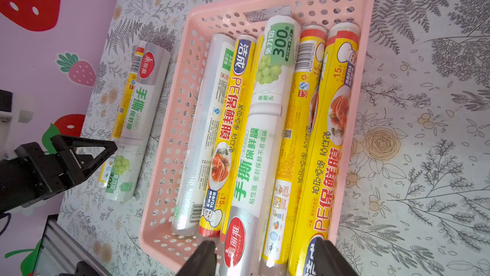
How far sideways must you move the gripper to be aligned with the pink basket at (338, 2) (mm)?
right: 85
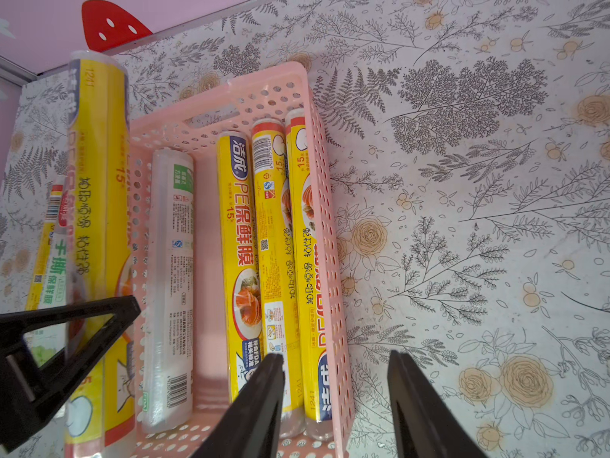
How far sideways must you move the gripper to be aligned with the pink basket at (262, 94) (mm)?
left: 74
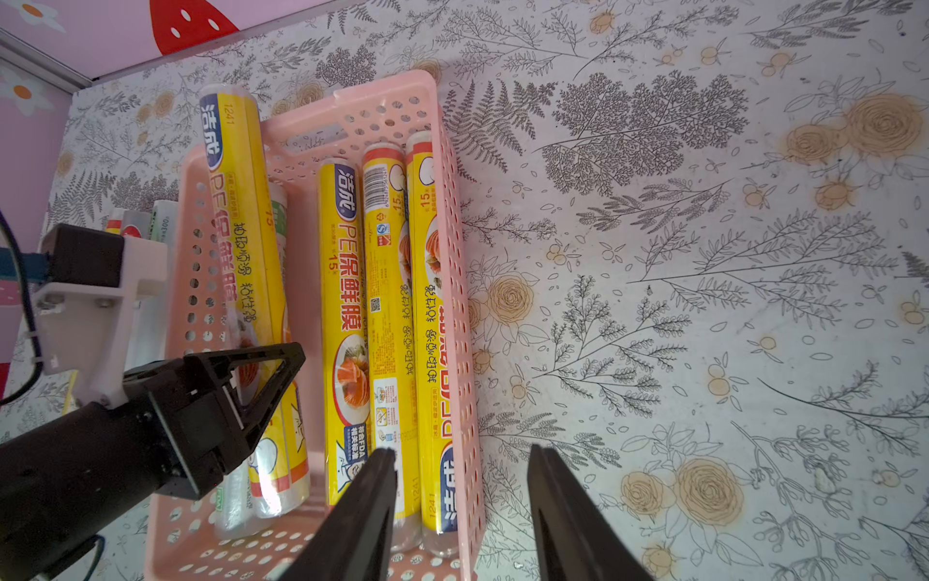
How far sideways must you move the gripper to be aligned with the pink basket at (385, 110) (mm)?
left: 61
